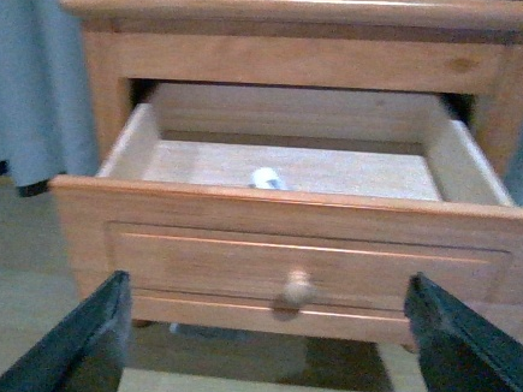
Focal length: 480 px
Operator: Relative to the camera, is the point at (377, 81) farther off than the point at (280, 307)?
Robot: yes
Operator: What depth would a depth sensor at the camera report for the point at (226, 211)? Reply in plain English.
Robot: Somewhere near 35.2 cm.
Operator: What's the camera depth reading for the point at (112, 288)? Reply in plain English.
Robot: Its depth is about 9.1 cm.
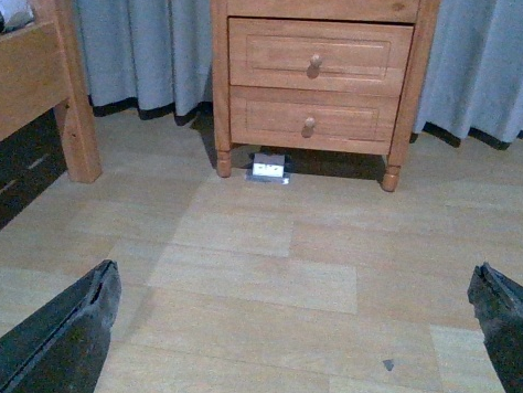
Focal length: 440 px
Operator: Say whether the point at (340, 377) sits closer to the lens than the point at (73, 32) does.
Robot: yes
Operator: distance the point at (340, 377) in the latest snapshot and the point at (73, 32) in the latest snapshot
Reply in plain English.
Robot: That's roughly 82.5 cm.
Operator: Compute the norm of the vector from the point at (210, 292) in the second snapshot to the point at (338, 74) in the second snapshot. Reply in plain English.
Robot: About 52.2 cm.
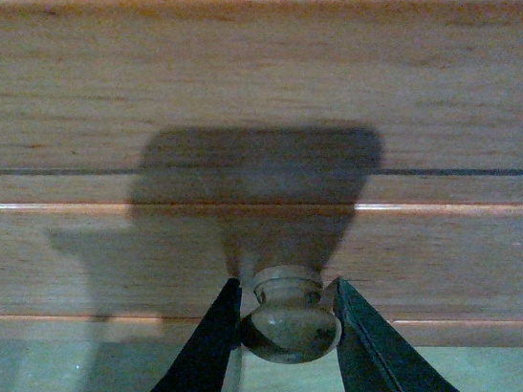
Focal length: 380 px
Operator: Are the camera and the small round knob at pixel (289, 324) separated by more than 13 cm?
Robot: no
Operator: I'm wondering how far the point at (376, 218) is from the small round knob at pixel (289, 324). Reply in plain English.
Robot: It comes to 2.9 cm.
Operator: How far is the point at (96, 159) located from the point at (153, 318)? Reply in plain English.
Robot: Roughly 7.9 cm in a straight line.
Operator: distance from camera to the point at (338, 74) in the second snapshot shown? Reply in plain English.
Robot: Estimated at 93.7 cm.
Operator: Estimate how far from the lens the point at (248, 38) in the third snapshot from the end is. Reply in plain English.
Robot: Its depth is about 46.7 cm.
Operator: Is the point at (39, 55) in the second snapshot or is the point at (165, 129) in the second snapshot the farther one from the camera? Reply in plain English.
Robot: The farther one is the point at (165, 129) in the second snapshot.
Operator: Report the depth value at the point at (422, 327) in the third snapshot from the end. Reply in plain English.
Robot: About 9.7 cm from the camera.
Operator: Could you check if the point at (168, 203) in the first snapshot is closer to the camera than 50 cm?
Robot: yes
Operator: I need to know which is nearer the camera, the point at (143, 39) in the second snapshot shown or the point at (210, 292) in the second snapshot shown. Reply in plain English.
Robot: The point at (210, 292) in the second snapshot shown is in front.
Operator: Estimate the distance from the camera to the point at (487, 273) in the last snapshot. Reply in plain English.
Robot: I'd say 9.3 cm.
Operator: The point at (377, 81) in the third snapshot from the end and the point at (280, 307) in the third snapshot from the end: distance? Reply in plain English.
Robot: 24.5 cm or so.
